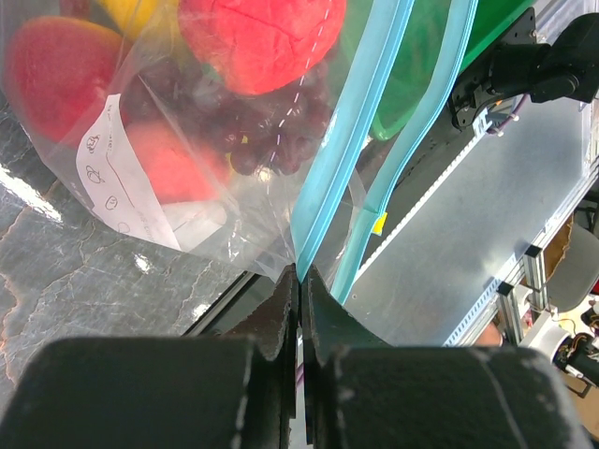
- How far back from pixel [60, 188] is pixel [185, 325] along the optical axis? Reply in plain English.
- Depth-wise, pixel [185, 325] exceeds pixel [60, 188] by 10.2 cm.
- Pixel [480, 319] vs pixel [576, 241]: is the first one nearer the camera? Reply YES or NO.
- YES
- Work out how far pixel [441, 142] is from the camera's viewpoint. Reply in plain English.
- Pixel [441, 142] has a depth from the camera of 50.5 cm.
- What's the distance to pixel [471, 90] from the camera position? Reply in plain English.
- The distance from the camera to pixel [471, 90] is 49.2 cm.
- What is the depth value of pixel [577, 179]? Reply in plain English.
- Relative to the camera, pixel [577, 179] sits at a depth of 83.9 cm.
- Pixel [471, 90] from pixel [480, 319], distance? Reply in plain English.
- The vector from pixel [471, 90] to pixel [480, 319] has a length of 50.7 cm.
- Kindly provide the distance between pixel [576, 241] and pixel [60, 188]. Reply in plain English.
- A straight line from pixel [576, 241] to pixel [60, 188] would be 150.3 cm long.
